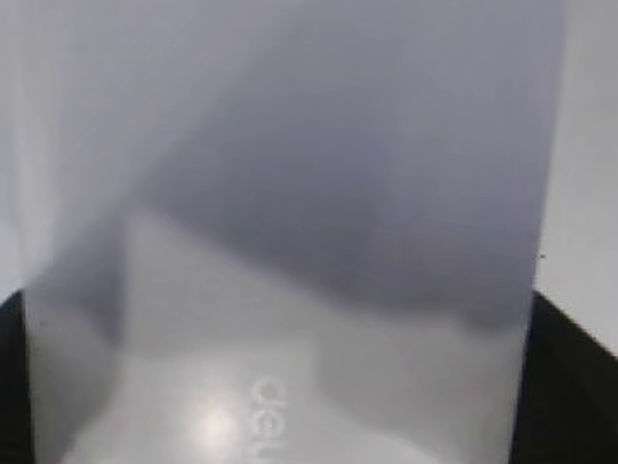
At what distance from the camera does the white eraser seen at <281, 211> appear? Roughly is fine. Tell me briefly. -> The camera sees the white eraser seen at <281, 211> at a depth of 10 cm.
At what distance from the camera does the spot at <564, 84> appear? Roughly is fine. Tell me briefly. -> The camera sees the spot at <564, 84> at a depth of 19 cm.
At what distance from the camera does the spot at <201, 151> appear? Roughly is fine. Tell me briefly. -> The camera sees the spot at <201, 151> at a depth of 10 cm.
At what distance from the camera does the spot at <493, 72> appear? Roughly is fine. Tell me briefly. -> The camera sees the spot at <493, 72> at a depth of 10 cm.
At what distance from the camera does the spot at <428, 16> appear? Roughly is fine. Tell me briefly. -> The camera sees the spot at <428, 16> at a depth of 9 cm.
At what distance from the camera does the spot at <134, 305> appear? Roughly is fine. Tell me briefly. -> The camera sees the spot at <134, 305> at a depth of 10 cm.
